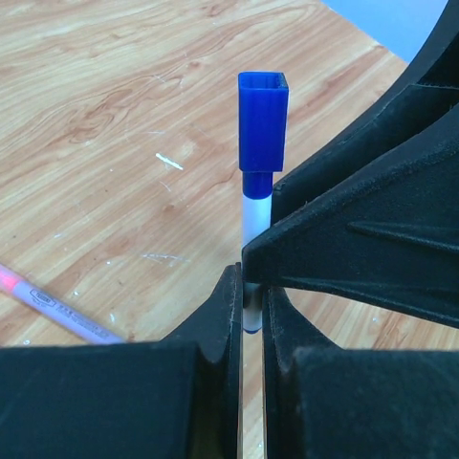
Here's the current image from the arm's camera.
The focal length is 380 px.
is the pen cap at <262, 90> over 0.026 m wide
Write 1 for yes and 0 for no.
Answer: 0
Longest visible extent of the pen cap at <262, 90>?
Answer: 0.025 m.
Which of the pen cap at <262, 90> or the small white scrap at <168, 162> is the shorter distance from the camera?
Answer: The pen cap.
